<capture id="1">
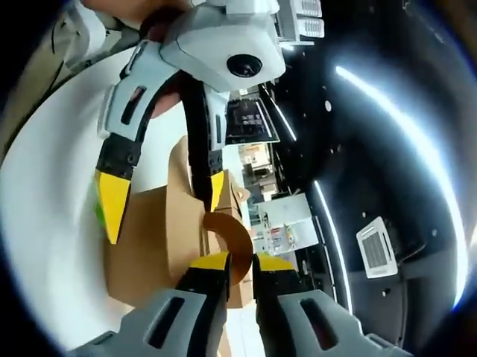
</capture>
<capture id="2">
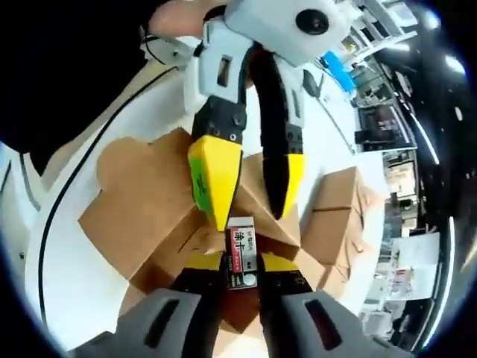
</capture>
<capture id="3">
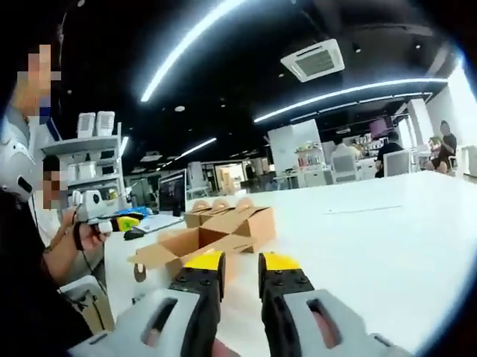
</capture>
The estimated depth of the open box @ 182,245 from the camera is 10.8 inches.
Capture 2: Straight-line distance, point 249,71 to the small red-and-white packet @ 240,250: 5.9 inches.
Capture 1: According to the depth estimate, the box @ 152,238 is 3.6 inches from the camera.
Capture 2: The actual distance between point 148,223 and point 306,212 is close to 9.8 inches.
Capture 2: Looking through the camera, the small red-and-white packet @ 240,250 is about 4.4 inches away.
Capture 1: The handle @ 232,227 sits 5.2 inches from the camera.
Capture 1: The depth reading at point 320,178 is 149.8 inches.
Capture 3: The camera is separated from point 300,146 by 156.0 inches.
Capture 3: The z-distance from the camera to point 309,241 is 12.2 inches.
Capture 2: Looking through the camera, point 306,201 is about 10.3 inches away.
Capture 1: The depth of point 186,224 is 4.5 inches.
